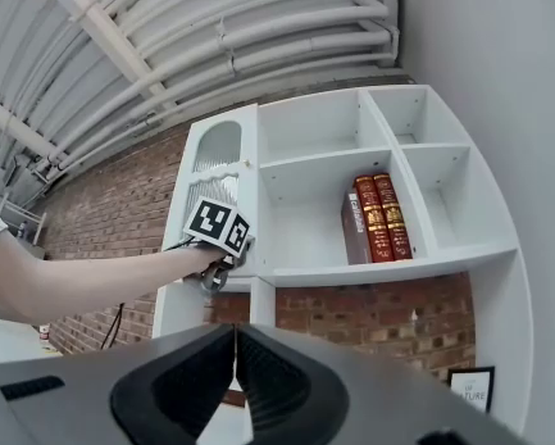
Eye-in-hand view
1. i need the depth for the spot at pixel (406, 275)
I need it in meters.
roughly 0.505 m
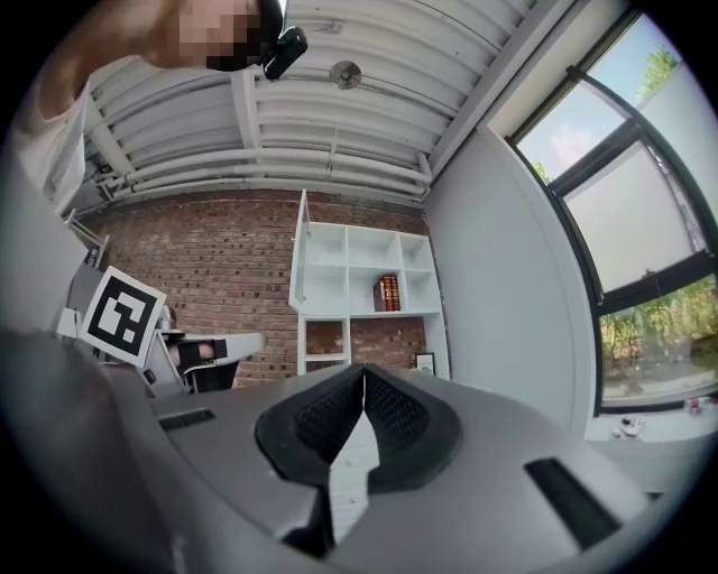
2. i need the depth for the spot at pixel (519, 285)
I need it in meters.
roughly 0.850 m
